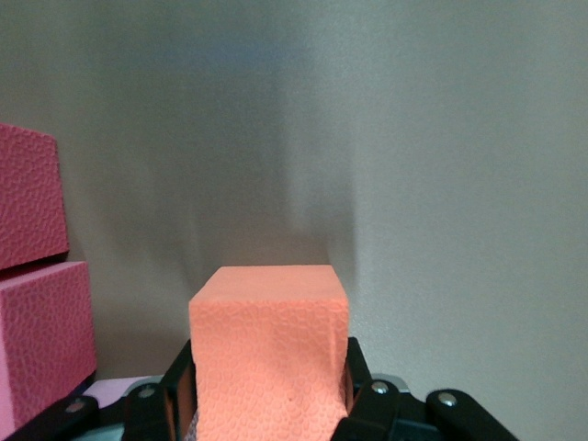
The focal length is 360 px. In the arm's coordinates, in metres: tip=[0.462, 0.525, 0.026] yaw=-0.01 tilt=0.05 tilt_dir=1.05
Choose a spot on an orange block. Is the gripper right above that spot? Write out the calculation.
Orange block: at (268, 349)
Spot straight below the gripper: (272, 351)
Offset right in the image: about 0.000 m
Offset up in the image: about 0.017 m
Image right, in the arm's axes = (cos(yaw), sin(yaw)) = (cos(-0.01), sin(-0.01)) = (1.000, -0.010)
Image up, in the arm's axes = (-sin(yaw), cos(yaw)) = (0.010, 1.000)
Move = offset right * image right + offset up * image up = 0.000 * (1.000, -0.010) + 0.017 * (0.010, 1.000) = (0.000, 0.017) m
New position = tip + move = (0.462, 0.525) + (0.000, 0.017) = (0.462, 0.542) m
Distance to move = sqrt(0.000^2 + 0.017^2) = 0.017 m
Lined up (within 0.02 m)? 0.017 < 0.02, so yes
